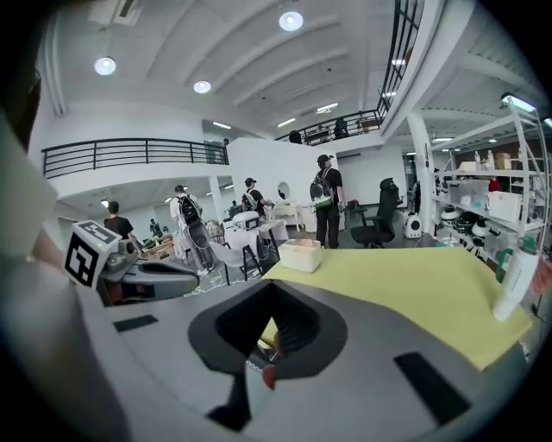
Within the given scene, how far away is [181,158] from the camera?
3642 millimetres

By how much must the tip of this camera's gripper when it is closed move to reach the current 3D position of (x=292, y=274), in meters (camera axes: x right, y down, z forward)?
(0.103, 0.244, 0.539)

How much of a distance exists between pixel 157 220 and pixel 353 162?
10.789m

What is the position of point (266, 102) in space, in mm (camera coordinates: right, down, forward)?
(-380, -5905, 5403)

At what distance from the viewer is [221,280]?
1942 millimetres

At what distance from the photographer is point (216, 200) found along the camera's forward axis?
183.85 inches

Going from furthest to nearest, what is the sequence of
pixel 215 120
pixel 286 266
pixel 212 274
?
pixel 215 120, pixel 212 274, pixel 286 266

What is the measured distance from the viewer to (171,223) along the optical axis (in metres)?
7.062

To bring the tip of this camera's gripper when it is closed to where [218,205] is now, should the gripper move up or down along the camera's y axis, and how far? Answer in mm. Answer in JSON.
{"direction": "up", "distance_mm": 486}

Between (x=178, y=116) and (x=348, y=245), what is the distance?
647.9 cm

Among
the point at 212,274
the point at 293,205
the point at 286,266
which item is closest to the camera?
the point at 286,266

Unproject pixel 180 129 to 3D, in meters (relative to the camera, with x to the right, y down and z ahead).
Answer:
(-3.338, -3.145, 3.514)

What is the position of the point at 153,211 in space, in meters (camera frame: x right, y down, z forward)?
(-7.260, -0.317, 6.128)

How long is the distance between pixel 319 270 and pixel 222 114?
6.961m

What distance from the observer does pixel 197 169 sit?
400.6cm

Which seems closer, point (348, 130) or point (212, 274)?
point (212, 274)

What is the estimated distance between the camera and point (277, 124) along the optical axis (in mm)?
7407

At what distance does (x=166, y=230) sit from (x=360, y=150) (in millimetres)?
11054

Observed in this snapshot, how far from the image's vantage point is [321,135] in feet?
15.140

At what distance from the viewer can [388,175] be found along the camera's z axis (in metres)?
4.113

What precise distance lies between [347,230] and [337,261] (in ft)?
9.108

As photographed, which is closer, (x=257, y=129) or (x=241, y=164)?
(x=241, y=164)

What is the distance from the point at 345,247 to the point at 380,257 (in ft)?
5.844

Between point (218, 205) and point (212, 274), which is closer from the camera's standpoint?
point (212, 274)

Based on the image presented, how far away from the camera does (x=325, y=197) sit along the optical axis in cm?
190.3

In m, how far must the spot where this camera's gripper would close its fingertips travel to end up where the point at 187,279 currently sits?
0.131

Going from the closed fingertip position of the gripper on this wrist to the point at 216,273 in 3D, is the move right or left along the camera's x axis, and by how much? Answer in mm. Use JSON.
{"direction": "left", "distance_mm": 1069}
